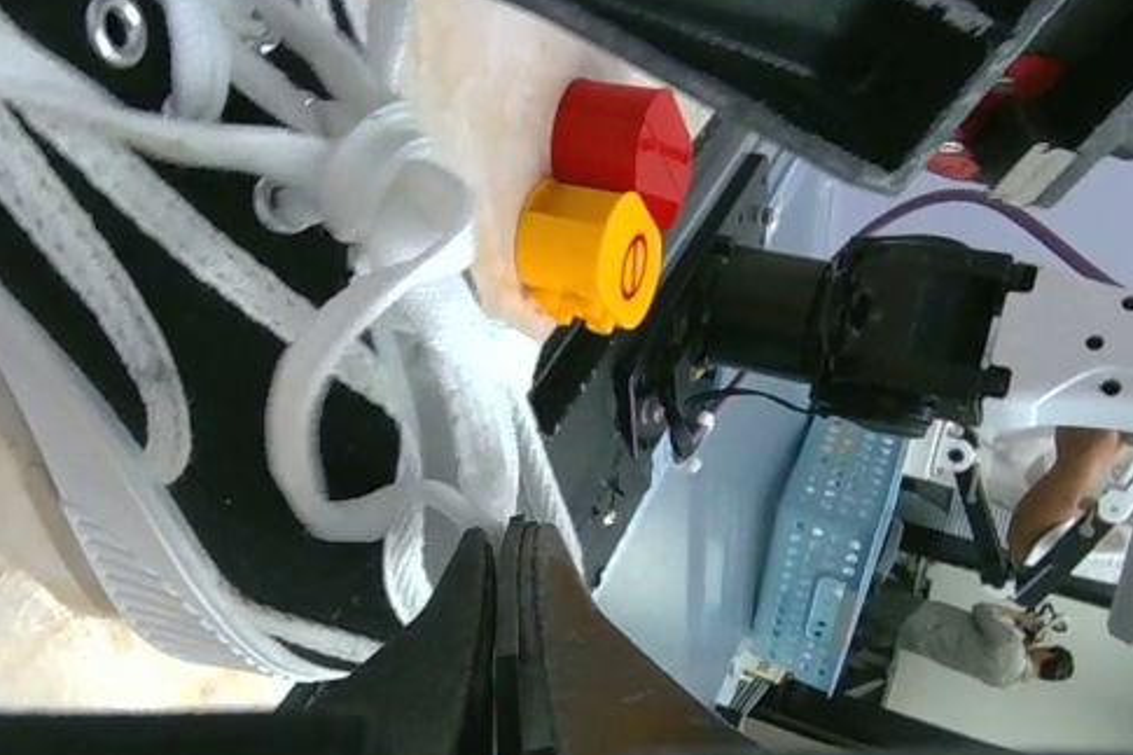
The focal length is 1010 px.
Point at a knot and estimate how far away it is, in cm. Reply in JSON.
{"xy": [398, 206], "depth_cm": 12.8}
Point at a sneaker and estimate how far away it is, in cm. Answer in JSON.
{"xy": [54, 43], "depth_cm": 11.0}
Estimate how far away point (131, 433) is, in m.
0.148
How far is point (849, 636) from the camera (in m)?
0.876
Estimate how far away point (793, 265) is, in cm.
49.3
